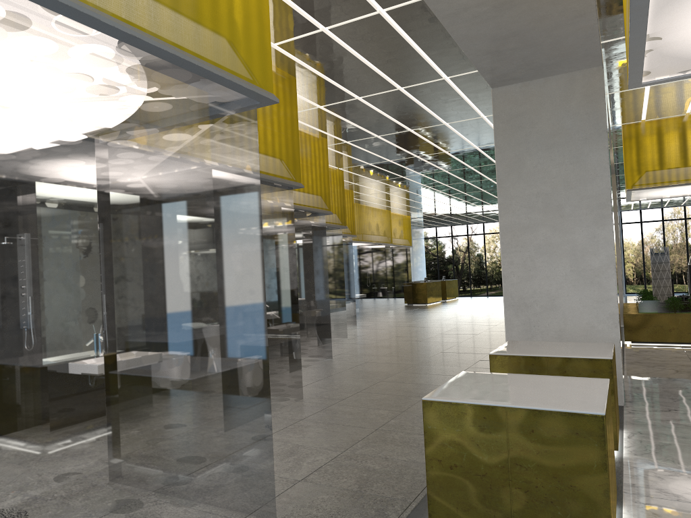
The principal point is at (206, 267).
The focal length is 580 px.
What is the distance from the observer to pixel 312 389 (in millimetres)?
11304

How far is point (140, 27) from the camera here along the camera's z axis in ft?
12.8

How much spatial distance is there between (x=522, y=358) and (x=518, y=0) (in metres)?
4.28

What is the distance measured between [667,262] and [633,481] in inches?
573

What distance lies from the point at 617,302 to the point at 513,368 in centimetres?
331

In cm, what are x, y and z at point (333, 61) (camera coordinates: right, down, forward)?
(222, -355, 990)

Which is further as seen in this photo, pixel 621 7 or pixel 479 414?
pixel 621 7

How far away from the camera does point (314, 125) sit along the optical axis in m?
14.1

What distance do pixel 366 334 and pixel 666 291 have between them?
29.2 feet

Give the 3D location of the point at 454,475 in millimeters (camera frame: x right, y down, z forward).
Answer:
(2044, 1709, 4744)

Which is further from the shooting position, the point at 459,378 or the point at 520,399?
the point at 459,378

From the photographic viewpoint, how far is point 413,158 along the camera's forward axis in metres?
18.6

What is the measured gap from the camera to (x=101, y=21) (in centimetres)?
356

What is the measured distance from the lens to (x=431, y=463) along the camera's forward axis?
4.85 m

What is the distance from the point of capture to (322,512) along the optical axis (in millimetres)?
5407

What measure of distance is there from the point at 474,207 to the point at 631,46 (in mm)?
31618

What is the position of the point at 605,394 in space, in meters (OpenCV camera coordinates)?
(3.29, 1.04, 4.74)

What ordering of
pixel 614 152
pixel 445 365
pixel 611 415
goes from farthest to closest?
pixel 614 152 > pixel 445 365 > pixel 611 415

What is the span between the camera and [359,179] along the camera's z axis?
2224 centimetres

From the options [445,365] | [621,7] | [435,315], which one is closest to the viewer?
[621,7]

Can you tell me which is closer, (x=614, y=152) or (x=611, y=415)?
(x=611, y=415)

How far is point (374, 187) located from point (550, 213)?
15230 millimetres

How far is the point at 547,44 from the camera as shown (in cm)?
816
